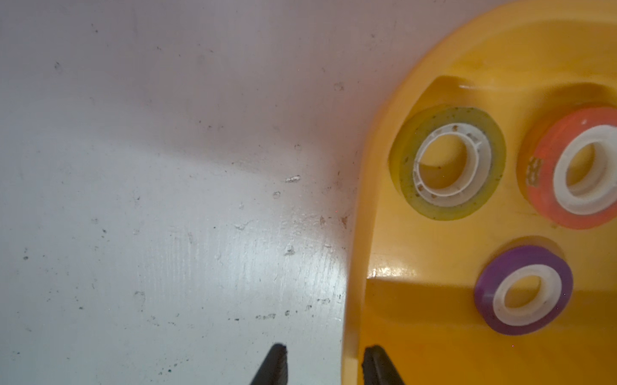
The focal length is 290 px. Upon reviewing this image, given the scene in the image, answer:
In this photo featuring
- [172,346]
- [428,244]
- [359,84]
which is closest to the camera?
[359,84]

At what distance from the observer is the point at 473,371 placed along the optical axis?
0.15 m

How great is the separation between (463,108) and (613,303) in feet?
0.54

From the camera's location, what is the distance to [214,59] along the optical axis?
133mm

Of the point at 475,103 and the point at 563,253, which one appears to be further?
the point at 563,253

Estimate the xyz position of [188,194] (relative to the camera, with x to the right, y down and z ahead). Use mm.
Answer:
(-61, 1, 151)

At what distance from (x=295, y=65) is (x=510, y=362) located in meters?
0.19

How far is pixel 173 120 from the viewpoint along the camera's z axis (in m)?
0.14

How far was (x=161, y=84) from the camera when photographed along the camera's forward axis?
0.14 meters

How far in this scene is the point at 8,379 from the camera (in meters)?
0.19

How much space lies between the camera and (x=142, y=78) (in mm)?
136

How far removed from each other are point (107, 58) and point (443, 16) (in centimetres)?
15.0

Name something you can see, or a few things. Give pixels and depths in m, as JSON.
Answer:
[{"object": "coral roll", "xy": [539, 170], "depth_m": 0.129}, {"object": "violet roll", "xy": [482, 294], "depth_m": 0.159}, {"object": "green roll", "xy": [402, 165], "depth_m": 0.129}]

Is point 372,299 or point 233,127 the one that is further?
point 372,299

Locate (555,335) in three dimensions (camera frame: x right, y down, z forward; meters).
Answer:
(0.155, 0.084, 0.168)

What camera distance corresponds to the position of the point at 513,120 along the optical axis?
13.7cm

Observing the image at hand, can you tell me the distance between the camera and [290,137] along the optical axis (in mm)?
142

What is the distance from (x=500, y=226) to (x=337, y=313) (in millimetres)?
104
